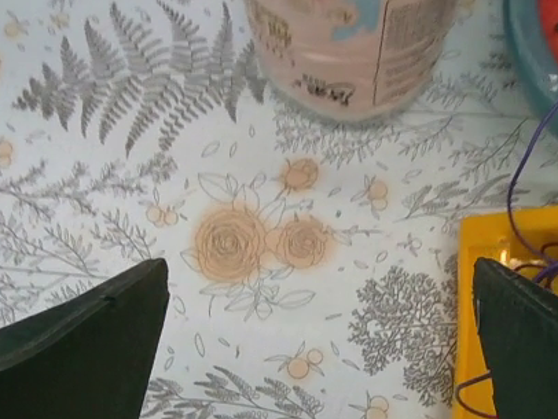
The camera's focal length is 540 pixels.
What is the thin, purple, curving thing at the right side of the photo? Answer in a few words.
a cord or string
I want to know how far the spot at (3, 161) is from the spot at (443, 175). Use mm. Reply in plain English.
263 mm or so.
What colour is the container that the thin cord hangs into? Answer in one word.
yellow
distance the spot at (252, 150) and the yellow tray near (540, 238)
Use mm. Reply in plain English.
Around 164 mm.
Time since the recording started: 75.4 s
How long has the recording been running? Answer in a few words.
75.4 s
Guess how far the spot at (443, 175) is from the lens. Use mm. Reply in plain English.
It's roughly 298 mm from the lens.
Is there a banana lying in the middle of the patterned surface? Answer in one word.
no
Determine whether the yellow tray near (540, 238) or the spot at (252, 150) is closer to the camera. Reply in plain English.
the yellow tray near (540, 238)
